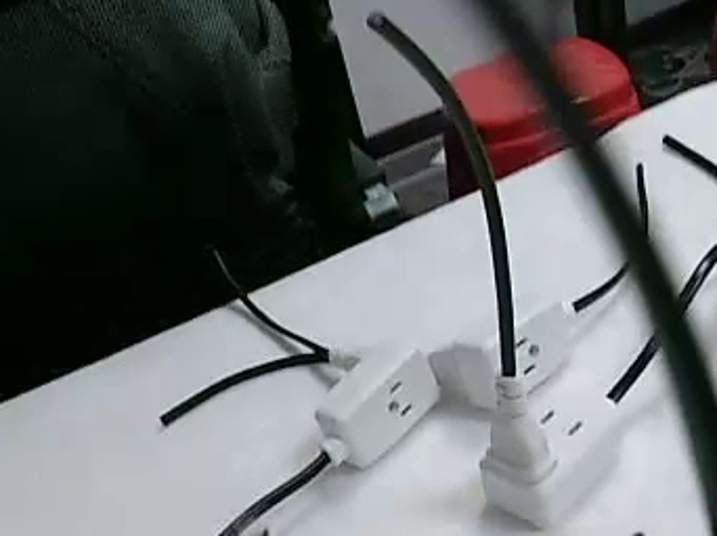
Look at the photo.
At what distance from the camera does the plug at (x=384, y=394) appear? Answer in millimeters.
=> 320mm
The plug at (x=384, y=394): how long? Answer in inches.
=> 2in
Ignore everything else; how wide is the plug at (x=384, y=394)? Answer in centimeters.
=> 3cm
